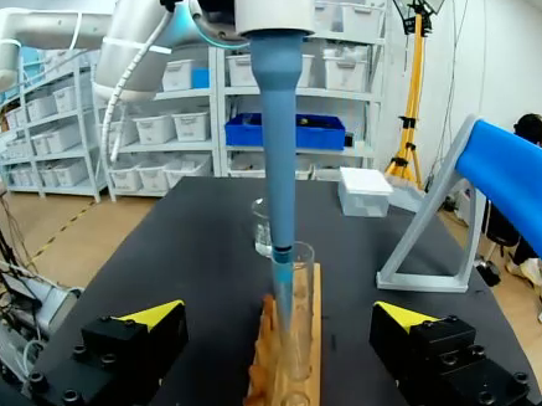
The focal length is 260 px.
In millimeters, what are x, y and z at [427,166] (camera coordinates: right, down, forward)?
(1533, -369, 2239)

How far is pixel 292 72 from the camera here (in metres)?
0.073

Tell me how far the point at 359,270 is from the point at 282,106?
37.5 centimetres

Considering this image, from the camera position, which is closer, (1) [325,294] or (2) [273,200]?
(2) [273,200]

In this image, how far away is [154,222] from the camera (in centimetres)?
52.8

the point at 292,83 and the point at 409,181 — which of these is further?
the point at 409,181

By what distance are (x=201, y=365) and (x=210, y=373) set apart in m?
0.015

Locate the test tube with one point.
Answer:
(303, 325)

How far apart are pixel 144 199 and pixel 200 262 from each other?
7.063 feet

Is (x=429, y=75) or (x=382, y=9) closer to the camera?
(x=382, y=9)

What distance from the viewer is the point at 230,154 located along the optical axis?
2.063 m

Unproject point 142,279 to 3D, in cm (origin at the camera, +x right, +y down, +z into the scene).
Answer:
(-21.0, 12.2, 37.5)

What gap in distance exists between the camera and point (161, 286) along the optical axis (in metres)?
0.367

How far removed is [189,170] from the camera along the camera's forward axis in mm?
2020

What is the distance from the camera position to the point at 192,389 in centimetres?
22.4

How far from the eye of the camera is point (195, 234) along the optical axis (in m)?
0.494

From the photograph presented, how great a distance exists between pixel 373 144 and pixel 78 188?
292.0cm

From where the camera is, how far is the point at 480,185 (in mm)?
197
